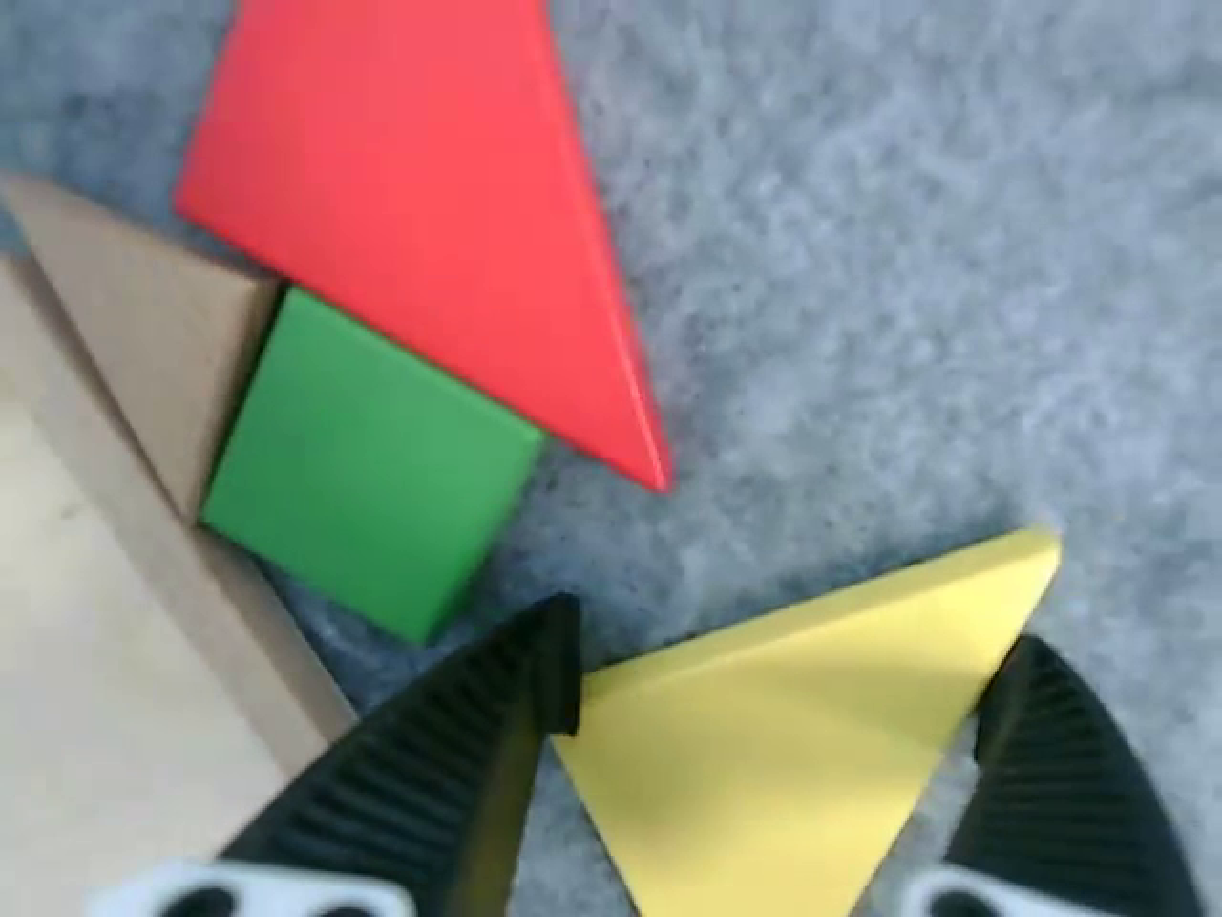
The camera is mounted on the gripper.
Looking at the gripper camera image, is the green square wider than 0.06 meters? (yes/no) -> No
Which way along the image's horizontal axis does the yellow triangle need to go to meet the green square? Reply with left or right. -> left
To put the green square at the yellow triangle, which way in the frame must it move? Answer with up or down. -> down
